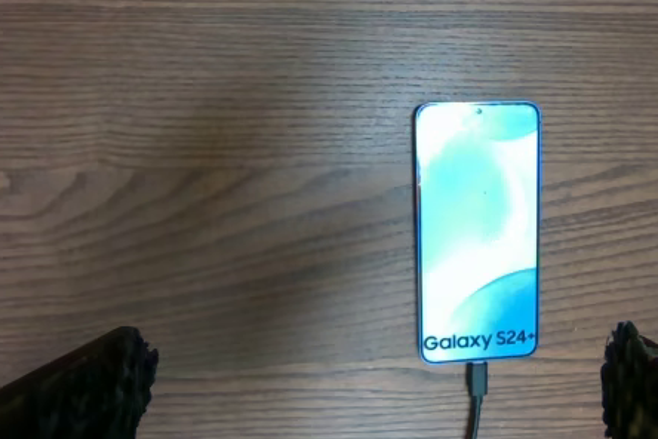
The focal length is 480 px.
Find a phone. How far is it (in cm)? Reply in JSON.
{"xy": [476, 137], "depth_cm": 28.5}
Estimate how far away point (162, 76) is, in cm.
26.9
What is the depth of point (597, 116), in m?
0.302
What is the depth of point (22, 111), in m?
0.262
